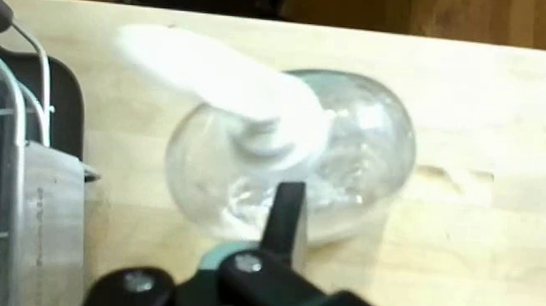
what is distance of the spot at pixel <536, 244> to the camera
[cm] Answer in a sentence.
The depth is 38.2 cm.
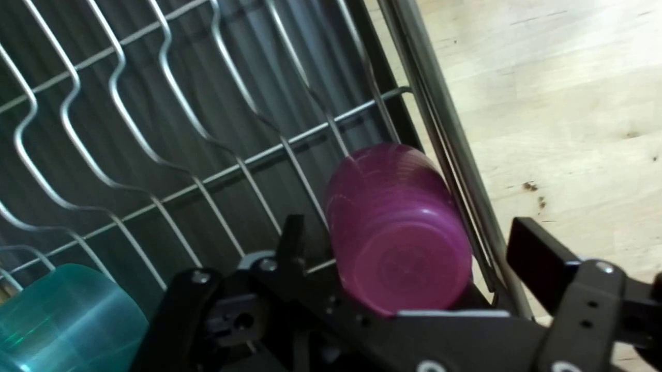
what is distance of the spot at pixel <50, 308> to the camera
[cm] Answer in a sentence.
The depth is 24.3 cm.
